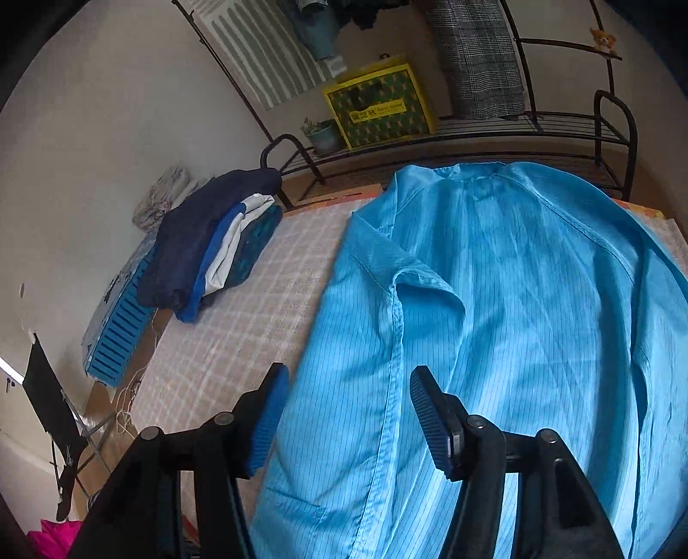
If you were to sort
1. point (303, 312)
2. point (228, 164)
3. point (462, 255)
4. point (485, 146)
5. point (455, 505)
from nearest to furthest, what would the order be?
point (455, 505)
point (462, 255)
point (303, 312)
point (485, 146)
point (228, 164)

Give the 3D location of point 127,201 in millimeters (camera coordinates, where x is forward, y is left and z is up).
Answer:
(1706, 2028, 917)

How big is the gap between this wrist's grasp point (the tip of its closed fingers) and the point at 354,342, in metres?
0.158

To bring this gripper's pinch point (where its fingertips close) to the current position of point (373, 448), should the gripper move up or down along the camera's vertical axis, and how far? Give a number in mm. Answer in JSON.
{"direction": "down", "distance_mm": 101}

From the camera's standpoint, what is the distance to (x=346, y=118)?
76.4cm

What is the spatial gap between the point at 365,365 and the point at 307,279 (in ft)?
0.618

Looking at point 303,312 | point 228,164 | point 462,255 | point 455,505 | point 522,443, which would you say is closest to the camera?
point 522,443

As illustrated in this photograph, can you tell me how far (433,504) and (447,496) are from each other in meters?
0.014

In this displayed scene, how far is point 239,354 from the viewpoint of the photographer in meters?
0.383

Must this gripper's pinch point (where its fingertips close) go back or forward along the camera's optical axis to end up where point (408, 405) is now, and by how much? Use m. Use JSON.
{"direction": "forward", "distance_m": 0.099}

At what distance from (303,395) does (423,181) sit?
36.9cm

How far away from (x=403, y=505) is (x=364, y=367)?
0.477ft

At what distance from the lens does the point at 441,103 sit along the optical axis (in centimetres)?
73.7

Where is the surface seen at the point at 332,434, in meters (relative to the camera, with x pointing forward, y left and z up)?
(0.235, 0.014, -0.132)

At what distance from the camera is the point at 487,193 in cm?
32.5

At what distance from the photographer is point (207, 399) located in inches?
14.20

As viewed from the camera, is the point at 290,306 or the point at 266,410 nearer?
the point at 266,410

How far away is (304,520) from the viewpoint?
18.7 centimetres

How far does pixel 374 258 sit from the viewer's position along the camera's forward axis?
32.4 centimetres

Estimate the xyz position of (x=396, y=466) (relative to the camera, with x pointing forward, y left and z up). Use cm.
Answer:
(19.9, -4.5, -14.8)

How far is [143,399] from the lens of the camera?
0.497m

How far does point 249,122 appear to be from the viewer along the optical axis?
1311 millimetres

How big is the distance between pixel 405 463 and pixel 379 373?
0.094m

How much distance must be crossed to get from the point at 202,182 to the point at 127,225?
0.895 m

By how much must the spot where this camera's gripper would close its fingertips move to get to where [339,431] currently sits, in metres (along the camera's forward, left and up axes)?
(0.106, 0.008, -0.092)

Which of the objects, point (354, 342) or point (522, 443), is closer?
point (522, 443)

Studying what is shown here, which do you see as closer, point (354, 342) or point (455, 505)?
point (455, 505)
